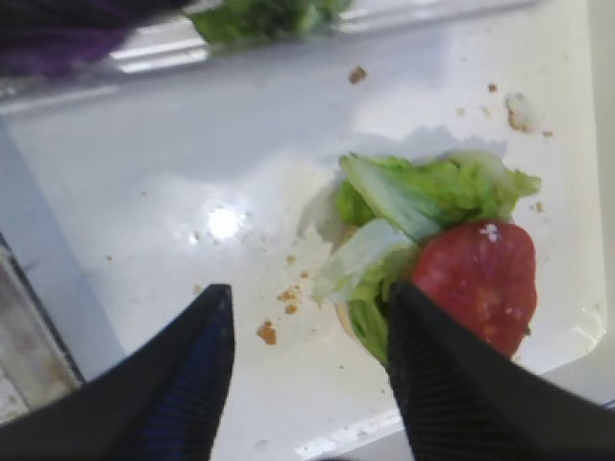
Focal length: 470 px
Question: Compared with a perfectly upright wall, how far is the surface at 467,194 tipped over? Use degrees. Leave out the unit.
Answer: 73

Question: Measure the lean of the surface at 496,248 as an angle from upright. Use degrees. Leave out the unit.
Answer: 69

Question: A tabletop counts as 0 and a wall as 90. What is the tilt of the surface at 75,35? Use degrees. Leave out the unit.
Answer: 10

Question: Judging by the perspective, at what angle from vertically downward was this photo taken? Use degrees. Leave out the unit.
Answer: 24

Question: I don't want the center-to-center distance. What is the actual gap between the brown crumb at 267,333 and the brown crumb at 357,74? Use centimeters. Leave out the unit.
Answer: 11.0

